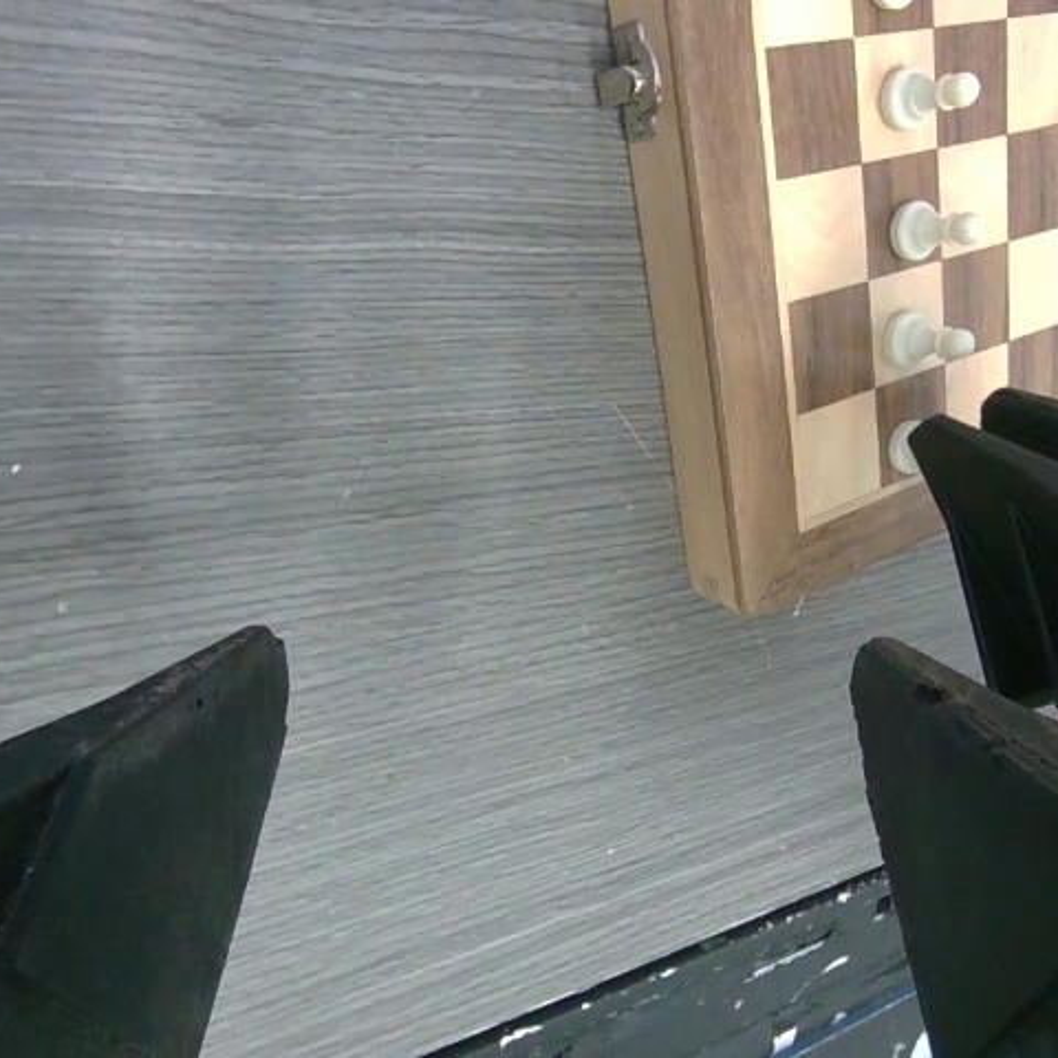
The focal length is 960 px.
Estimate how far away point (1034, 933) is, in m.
0.089
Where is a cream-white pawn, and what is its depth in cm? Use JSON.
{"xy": [915, 340], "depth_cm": 26.9}
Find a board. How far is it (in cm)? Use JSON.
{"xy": [779, 175], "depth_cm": 23.9}
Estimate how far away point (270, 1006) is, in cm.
24.4
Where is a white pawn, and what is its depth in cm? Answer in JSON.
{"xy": [922, 230], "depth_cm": 26.1}
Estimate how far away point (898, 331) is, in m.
0.267
